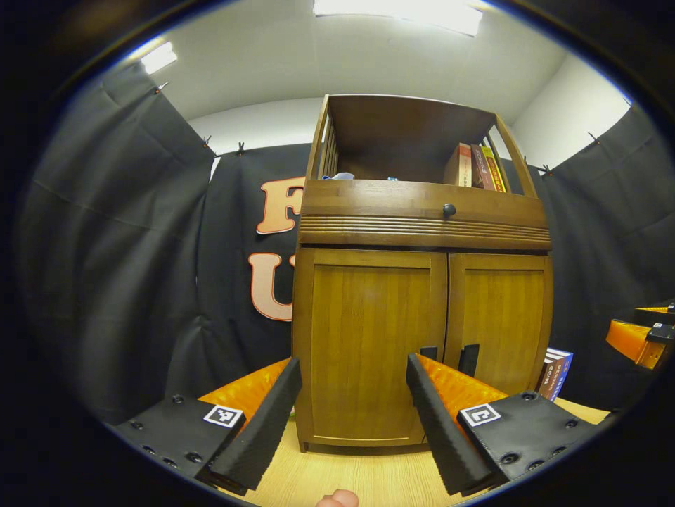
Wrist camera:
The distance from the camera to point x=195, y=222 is 869 mm.
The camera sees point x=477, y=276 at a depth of 348 mm.
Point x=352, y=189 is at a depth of 432 mm.
